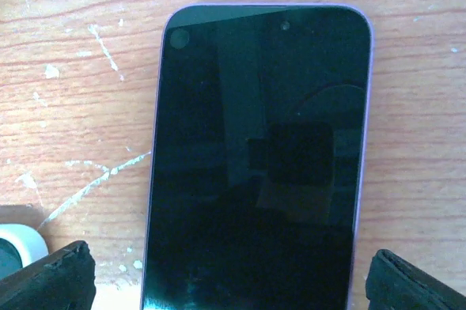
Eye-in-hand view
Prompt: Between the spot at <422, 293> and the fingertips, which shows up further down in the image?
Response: The spot at <422, 293>.

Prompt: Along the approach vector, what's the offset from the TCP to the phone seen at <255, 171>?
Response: 1.9 cm.

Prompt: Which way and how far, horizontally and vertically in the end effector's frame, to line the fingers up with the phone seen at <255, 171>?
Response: Right: 0.8 cm; up: 2.0 cm.

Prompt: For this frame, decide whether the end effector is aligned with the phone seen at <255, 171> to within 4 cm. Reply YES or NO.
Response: YES.

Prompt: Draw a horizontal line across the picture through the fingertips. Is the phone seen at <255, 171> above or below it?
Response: Above.

